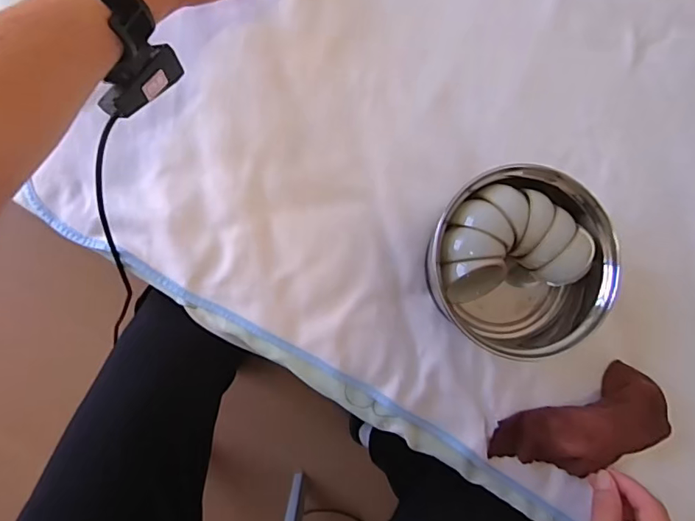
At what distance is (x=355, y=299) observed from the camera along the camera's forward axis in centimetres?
48.4

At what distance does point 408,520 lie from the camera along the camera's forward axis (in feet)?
2.419

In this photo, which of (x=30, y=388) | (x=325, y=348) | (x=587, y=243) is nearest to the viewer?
(x=587, y=243)

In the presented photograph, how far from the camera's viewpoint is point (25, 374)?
41.00 inches

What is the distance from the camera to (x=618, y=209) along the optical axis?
1.711 feet

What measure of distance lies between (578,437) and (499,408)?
0.077 meters

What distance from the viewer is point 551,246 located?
0.435 metres

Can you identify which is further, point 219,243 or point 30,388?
point 30,388

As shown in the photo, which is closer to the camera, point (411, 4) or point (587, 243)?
point (587, 243)

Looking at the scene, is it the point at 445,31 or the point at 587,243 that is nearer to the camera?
the point at 587,243

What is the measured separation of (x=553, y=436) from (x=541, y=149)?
0.948 ft

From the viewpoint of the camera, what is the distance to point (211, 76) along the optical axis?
0.479 metres

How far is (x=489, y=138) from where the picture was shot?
50.9 centimetres

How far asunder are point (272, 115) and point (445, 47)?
18.5cm

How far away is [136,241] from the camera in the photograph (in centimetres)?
46.4

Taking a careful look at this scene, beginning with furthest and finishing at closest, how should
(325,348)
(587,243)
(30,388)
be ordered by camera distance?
(30,388) → (325,348) → (587,243)

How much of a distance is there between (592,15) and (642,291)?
0.973 feet

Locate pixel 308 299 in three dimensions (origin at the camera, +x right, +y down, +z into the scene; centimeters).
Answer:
(-3.8, 3.7, 48.1)

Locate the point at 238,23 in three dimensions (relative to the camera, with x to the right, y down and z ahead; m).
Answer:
(-0.106, -0.230, 0.486)

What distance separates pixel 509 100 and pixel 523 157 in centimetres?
5.9

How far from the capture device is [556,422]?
1.595 feet

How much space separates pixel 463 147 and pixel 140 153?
0.313 m

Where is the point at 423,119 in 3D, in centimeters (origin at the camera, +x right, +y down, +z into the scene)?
(7.5, -13.9, 49.4)
